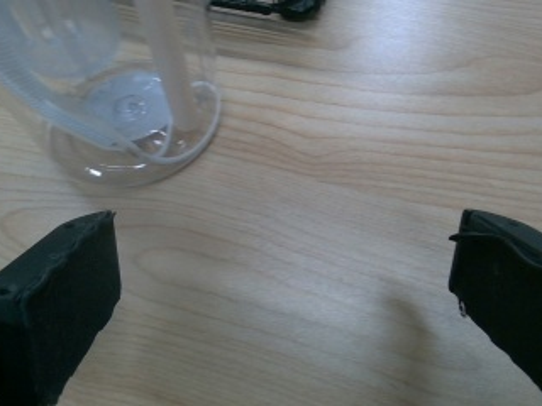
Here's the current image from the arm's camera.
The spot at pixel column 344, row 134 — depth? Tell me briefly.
The spot at pixel column 344, row 134 is at a depth of 14.5 centimetres.

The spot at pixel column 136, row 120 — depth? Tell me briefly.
The spot at pixel column 136, row 120 is at a depth of 13.9 centimetres.

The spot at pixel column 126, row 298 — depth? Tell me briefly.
The spot at pixel column 126, row 298 is at a depth of 11.1 centimetres.

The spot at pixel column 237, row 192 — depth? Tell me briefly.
The spot at pixel column 237, row 192 is at a depth of 13.1 centimetres.

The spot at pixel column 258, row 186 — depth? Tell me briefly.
The spot at pixel column 258, row 186 is at a depth of 13.2 centimetres.

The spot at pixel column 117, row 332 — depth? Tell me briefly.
The spot at pixel column 117, row 332 is at a depth of 10.6 centimetres.

